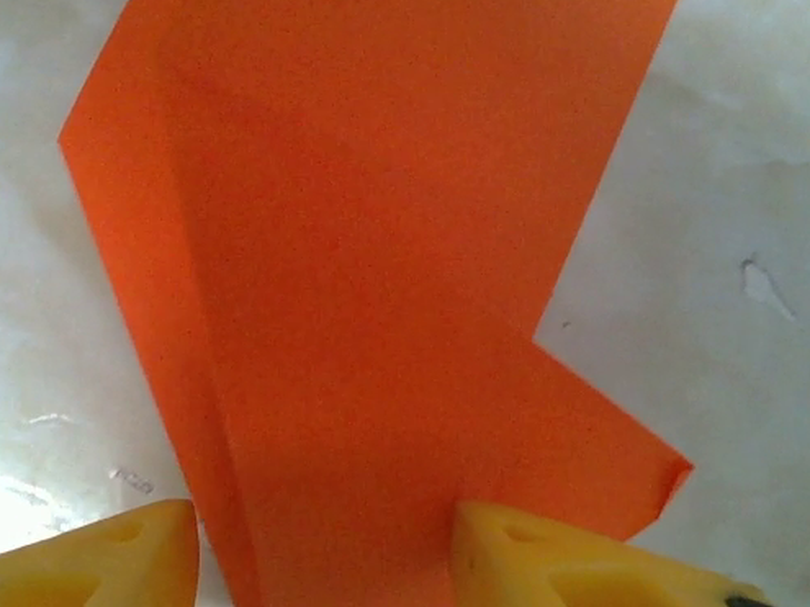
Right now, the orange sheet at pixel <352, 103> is 78 mm from the gripper tips.
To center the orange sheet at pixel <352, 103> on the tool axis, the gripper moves 5 mm to the right and 51 mm up.
